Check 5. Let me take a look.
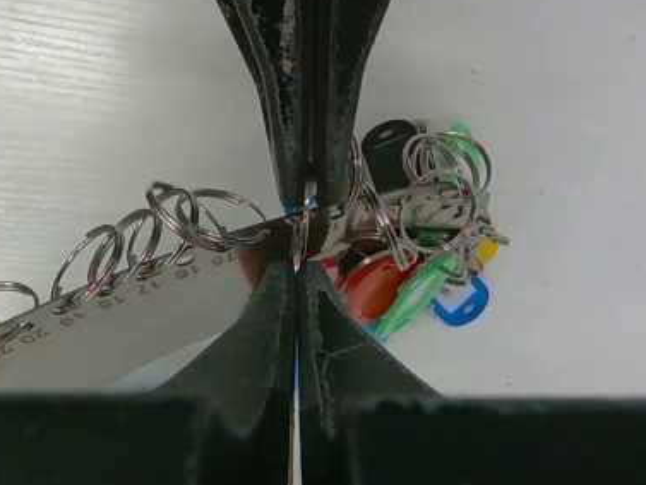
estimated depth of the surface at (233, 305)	18 centimetres
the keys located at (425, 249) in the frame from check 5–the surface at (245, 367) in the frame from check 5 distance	12 centimetres
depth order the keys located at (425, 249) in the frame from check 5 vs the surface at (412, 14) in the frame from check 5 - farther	The surface at (412, 14) in the frame from check 5
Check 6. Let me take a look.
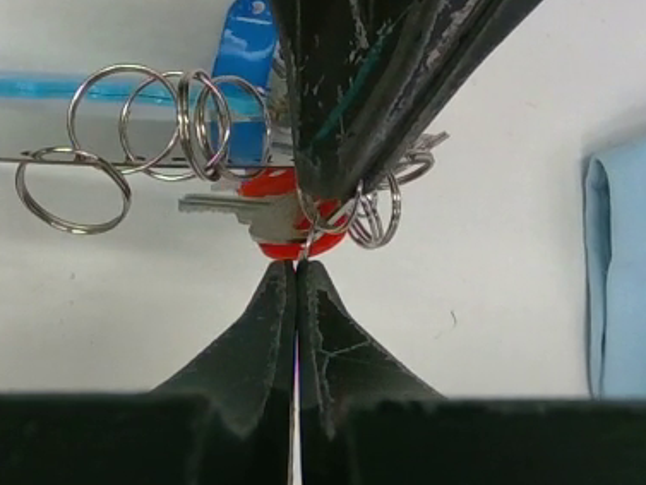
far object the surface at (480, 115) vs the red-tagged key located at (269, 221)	The surface at (480, 115)
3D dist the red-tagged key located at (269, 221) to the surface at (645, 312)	33 centimetres
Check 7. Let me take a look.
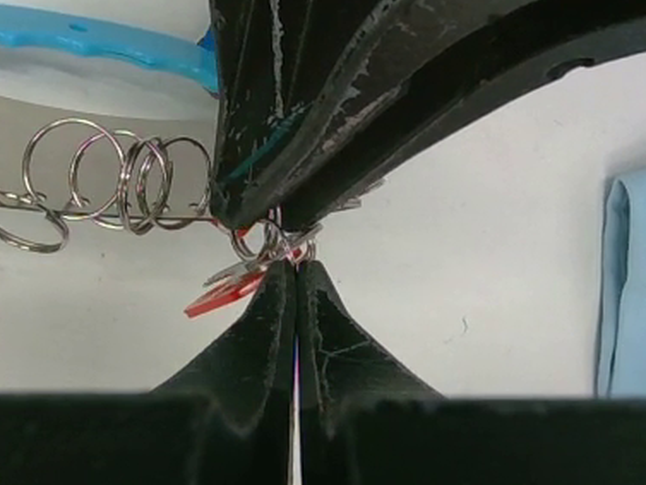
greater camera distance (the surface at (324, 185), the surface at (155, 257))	The surface at (155, 257)
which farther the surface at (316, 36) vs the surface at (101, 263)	The surface at (101, 263)
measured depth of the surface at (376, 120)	13 centimetres
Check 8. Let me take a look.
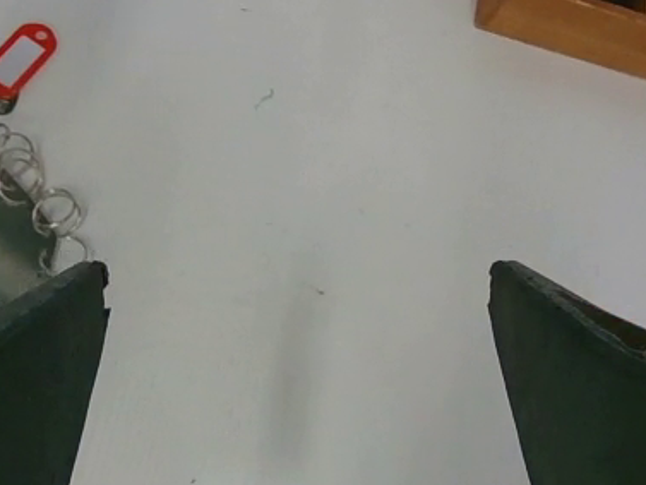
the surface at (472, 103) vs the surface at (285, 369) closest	The surface at (285, 369)
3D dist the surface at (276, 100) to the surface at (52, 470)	28 centimetres
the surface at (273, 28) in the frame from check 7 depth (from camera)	13 centimetres
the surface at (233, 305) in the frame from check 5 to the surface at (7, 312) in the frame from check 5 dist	10 centimetres
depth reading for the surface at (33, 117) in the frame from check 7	23 centimetres
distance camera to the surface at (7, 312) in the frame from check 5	23 centimetres
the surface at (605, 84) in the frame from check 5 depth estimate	29 centimetres
